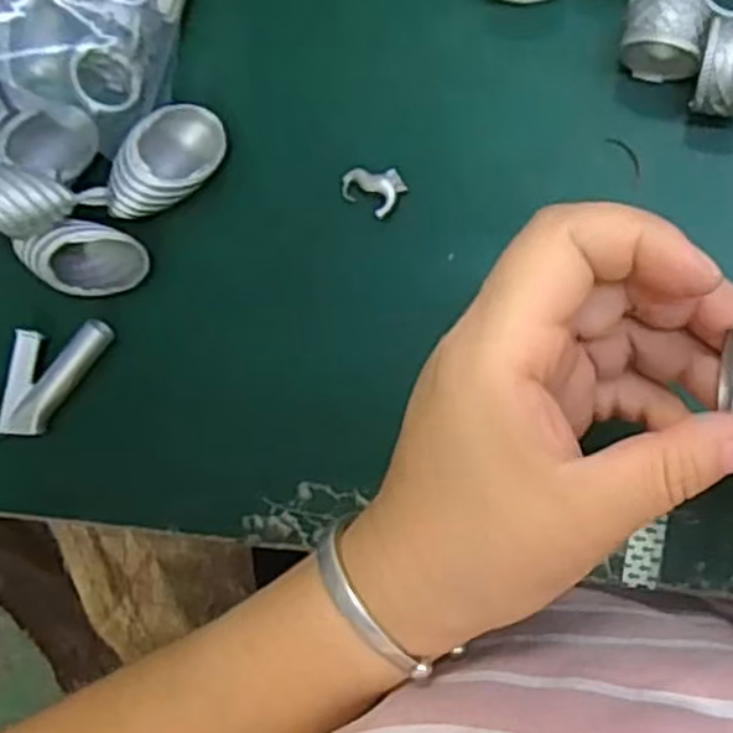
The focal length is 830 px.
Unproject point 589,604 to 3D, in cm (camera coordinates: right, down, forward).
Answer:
(7.9, 8.4, 27.5)

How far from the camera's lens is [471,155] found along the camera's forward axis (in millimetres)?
307

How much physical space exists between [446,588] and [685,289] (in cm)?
9.3

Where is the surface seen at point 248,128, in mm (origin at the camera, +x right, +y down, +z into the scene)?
(-38, -81, 327)

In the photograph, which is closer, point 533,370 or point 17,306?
point 533,370

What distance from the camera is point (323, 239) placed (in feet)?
1.038

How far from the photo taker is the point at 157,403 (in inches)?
13.11

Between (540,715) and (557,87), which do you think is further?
(557,87)

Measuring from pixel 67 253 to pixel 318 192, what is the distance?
9.0cm

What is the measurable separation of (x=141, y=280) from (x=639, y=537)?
0.669 feet

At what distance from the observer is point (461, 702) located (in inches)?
8.07

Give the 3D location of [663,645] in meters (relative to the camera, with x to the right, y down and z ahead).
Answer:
(0.091, 0.085, 0.233)

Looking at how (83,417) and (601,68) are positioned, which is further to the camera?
(83,417)

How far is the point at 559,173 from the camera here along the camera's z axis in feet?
0.976

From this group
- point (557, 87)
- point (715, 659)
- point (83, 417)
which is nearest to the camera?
point (715, 659)

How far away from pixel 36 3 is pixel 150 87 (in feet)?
0.127

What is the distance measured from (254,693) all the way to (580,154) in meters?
0.207

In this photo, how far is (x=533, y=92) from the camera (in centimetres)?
30.2

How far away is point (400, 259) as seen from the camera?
0.311 metres

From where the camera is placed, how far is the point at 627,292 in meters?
0.212

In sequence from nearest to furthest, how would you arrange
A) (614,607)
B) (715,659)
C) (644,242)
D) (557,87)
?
1. (644,242)
2. (715,659)
3. (614,607)
4. (557,87)

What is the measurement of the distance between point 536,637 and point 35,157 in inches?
9.42

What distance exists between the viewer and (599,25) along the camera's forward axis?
29.7cm
